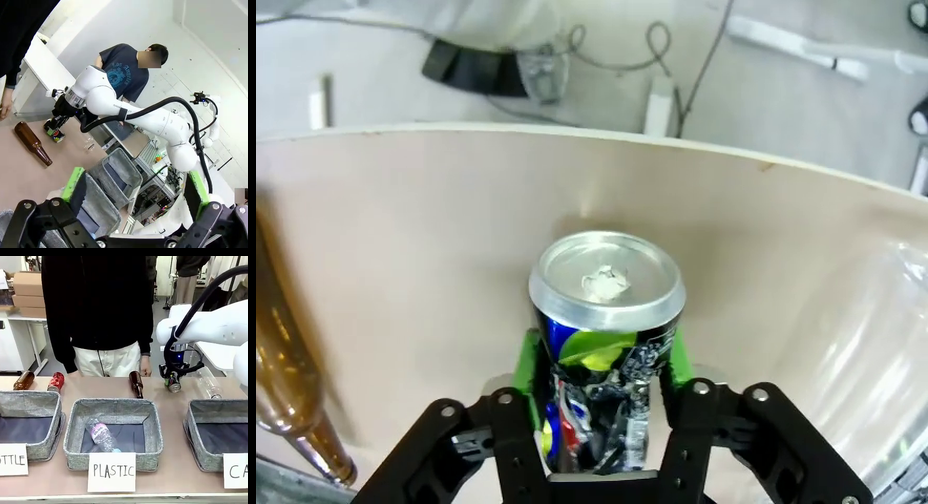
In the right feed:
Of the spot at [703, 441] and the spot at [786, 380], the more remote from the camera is the spot at [786, 380].
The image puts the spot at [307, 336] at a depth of 19 cm.
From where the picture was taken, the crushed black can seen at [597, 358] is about 11 cm away.
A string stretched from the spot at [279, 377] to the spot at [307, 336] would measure 3 cm.
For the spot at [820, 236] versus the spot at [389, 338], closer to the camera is the spot at [820, 236].
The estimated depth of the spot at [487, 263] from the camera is 15 cm.
